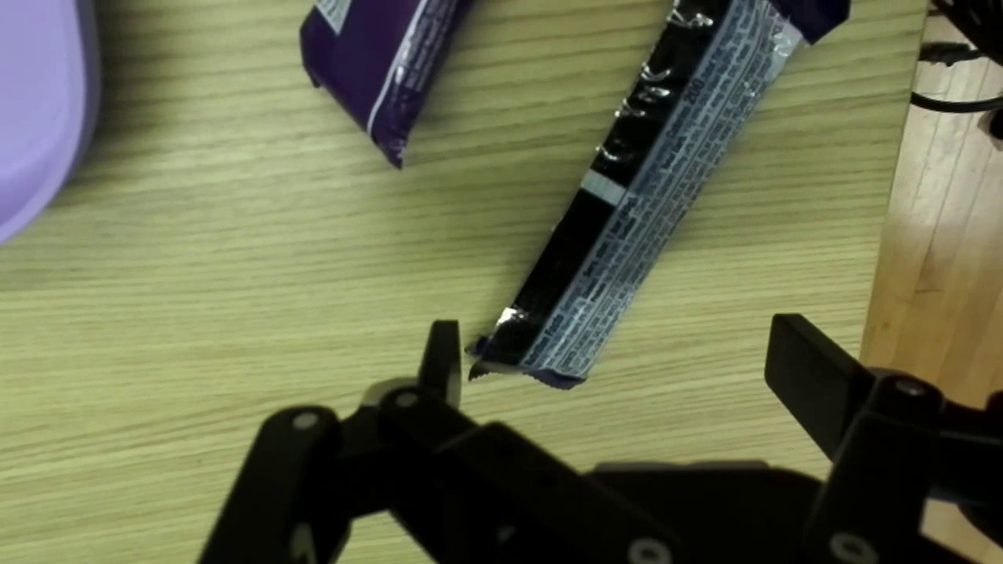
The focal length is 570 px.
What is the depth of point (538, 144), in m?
0.190
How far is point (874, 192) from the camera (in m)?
0.207
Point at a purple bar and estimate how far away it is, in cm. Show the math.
Pixel: (384, 70)
Edges: (302, 26), (432, 83)
Size in pixels = sqrt((432 - 302)**2 + (83 - 26)**2) = 142 px
Physical size ~ 4.1 cm
Distance from the camera = focal length * physical size / size in pixels = 570 * 4.1 / 142 = 16.5 cm
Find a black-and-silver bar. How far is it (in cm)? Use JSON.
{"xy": [649, 191], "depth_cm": 19.3}
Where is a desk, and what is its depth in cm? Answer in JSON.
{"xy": [235, 314], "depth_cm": 20.7}
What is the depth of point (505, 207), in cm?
19.8
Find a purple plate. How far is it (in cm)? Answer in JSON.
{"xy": [34, 110], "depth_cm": 17.1}
